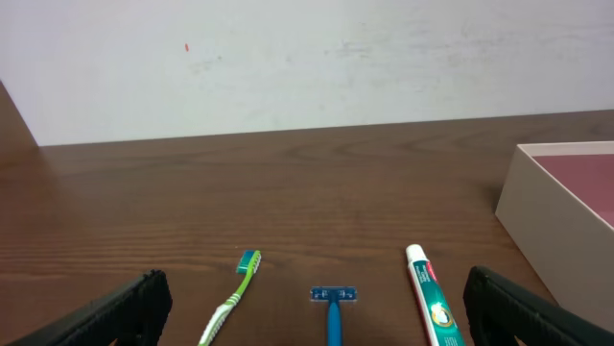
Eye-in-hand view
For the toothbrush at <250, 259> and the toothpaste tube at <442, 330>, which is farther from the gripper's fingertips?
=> toothbrush
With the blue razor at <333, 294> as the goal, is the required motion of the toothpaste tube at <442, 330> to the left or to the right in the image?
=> left
